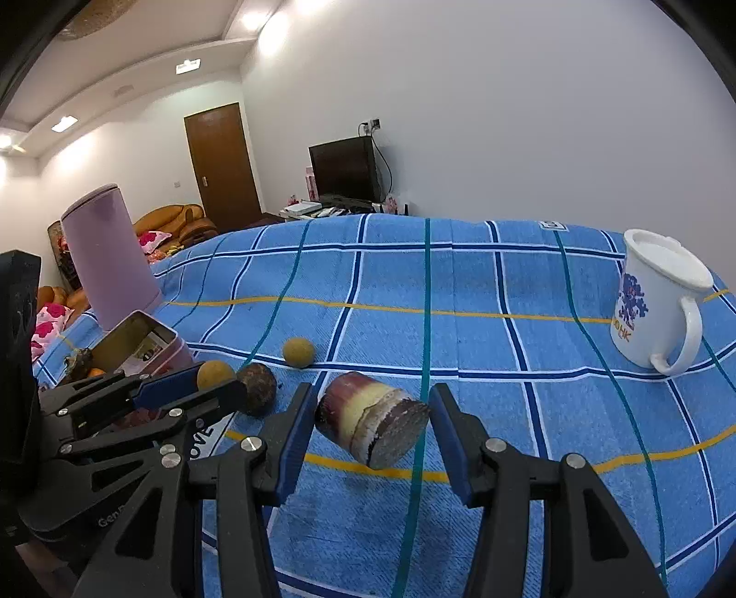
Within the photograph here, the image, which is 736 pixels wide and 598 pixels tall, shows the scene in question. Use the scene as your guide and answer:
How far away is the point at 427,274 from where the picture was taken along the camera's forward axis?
0.288 meters

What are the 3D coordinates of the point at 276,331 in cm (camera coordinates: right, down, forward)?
(-9.4, 1.4, 26.6)

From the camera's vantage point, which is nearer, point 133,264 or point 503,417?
point 503,417

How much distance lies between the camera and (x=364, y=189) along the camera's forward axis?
1696mm

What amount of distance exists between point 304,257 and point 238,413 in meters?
0.204

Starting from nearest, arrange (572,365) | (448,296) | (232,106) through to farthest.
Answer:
1. (572,365)
2. (448,296)
3. (232,106)

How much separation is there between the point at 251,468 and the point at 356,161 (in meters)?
1.858

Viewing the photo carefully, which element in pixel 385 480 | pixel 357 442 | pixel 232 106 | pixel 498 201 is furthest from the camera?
pixel 232 106

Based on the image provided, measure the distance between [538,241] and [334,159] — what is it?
1882 millimetres

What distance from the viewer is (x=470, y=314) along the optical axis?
0.252 m

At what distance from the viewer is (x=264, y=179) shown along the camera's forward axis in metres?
3.456

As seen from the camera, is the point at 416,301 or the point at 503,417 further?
the point at 416,301

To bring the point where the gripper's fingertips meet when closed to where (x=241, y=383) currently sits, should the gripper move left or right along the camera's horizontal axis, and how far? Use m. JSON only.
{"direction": "left", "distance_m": 0.073}

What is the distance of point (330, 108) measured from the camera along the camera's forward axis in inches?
68.26

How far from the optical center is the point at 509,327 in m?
0.229

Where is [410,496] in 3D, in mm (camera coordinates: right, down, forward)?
(21, 96, 128)

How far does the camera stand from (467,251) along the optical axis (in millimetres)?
278

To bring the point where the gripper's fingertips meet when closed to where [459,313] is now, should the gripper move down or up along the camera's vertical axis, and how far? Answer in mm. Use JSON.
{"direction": "up", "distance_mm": 40}

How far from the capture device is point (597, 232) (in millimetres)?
249

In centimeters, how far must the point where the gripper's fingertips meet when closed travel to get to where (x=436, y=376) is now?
8.1

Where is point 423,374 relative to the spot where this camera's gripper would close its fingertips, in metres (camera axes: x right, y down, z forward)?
(0.036, 0.005, 0.071)

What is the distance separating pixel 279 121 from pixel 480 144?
7.895 ft

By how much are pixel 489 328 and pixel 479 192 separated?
123.4cm

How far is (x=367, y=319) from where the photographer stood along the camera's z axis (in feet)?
0.854

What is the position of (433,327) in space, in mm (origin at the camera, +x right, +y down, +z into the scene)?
(54, 9, 243)

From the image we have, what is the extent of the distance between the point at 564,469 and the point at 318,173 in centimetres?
232.1
